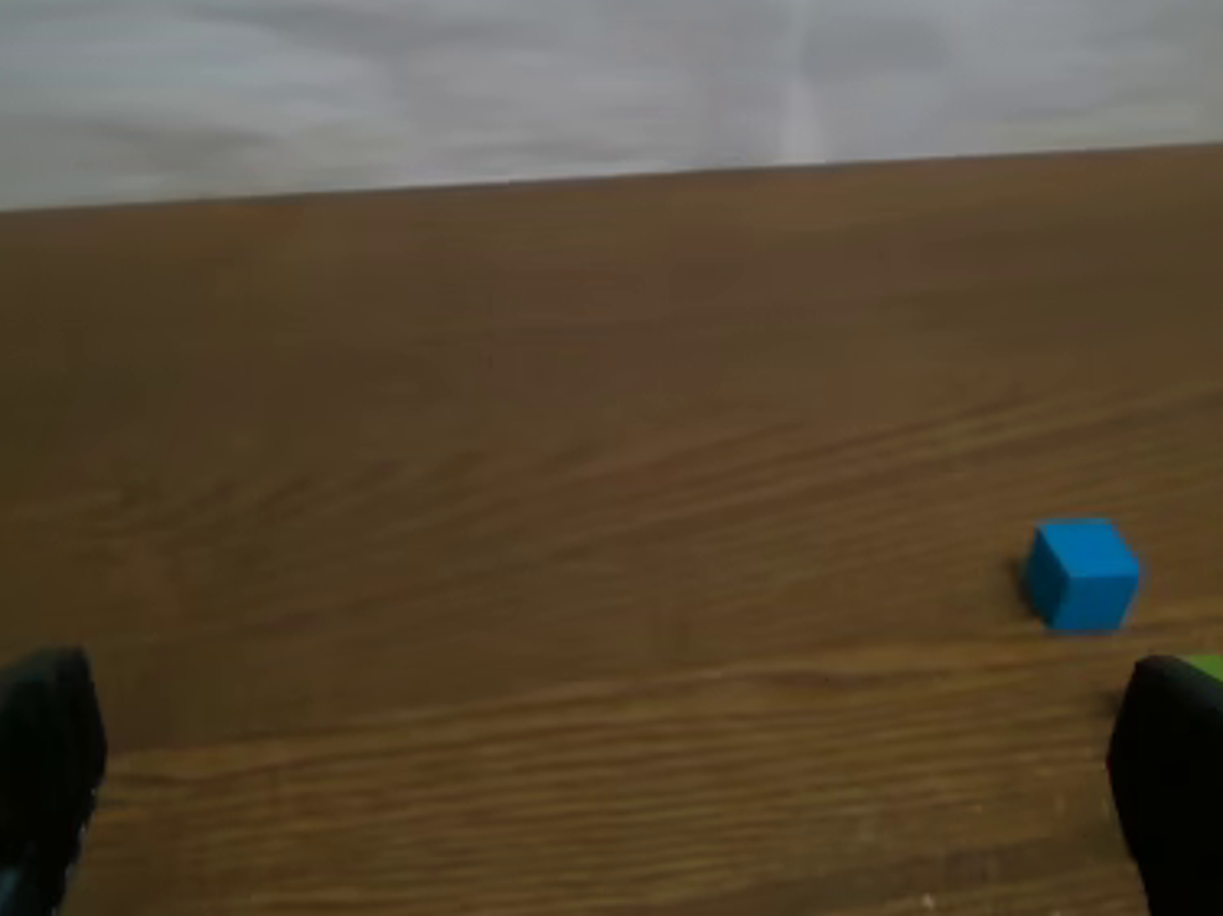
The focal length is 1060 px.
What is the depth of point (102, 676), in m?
0.338
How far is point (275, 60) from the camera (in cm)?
59.7
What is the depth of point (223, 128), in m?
0.612
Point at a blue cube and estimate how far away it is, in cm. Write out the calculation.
Pixel: (1084, 562)
Endpoints: (1082, 519), (1082, 630)
Size in pixels = 630 - 519 = 111 px
Physical size ≈ 3.8 cm
Depth = focal length * physical size / size in pixels = 1060 * 3.8 / 111 = 36.3 cm
